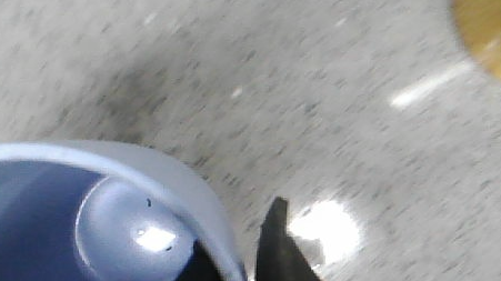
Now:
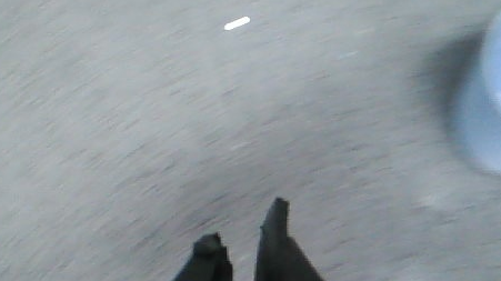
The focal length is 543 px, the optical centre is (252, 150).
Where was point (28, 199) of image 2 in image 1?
out of view
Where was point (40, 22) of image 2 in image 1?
out of view
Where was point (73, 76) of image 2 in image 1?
out of view
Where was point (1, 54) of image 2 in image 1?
out of view
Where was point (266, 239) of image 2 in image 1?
on the gripper
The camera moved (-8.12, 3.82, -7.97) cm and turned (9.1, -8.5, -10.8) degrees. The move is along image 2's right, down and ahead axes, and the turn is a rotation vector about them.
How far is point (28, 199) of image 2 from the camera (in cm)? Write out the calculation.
Same point in image 1: out of view, so can't triangulate
Depth by eye ≈ 33.6 cm
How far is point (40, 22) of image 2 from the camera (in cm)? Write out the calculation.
Same point in image 1: out of view, so can't triangulate
Depth by eye ≈ 36.1 cm
